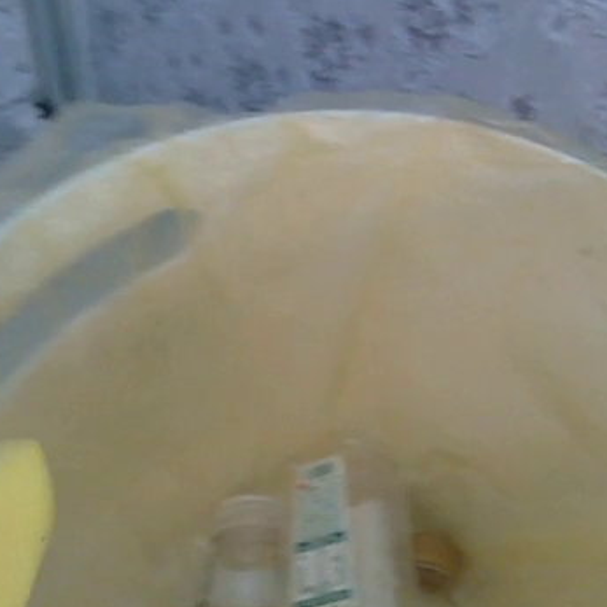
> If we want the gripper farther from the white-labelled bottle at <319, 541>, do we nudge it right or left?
right
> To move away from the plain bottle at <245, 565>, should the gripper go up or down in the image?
up
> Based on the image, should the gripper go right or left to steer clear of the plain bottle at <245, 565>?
right
